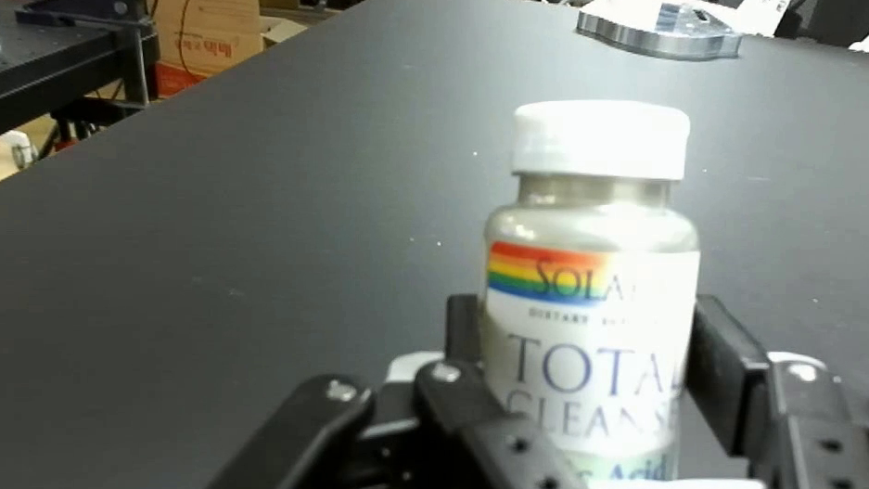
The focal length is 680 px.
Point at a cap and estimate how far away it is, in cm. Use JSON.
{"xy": [593, 137], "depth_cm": 13.9}
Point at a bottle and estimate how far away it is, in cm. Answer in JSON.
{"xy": [593, 249], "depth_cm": 13.7}
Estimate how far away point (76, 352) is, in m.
0.23
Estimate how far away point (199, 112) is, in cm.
43.3
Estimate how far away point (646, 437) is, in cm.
14.4
